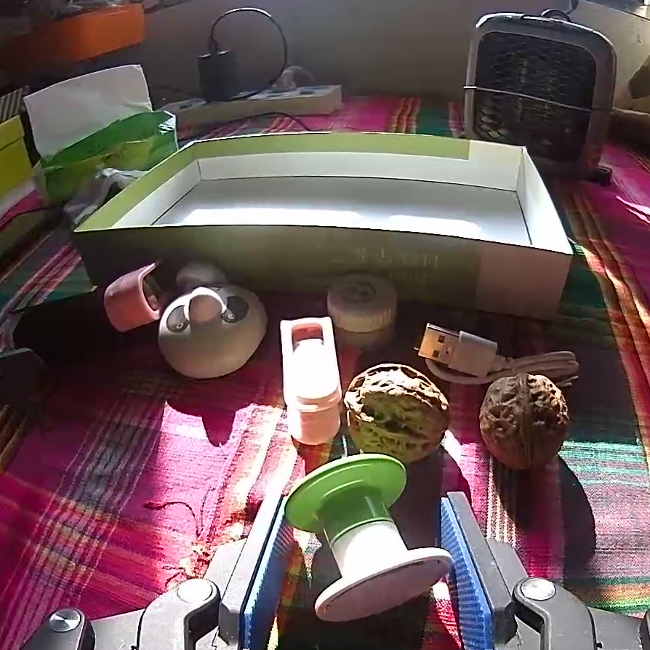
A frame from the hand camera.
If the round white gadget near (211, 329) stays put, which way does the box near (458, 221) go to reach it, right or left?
left
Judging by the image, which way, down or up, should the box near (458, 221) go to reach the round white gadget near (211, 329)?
down
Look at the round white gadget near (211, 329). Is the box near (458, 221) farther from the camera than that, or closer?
farther
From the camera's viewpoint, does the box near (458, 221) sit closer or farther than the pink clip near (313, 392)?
farther
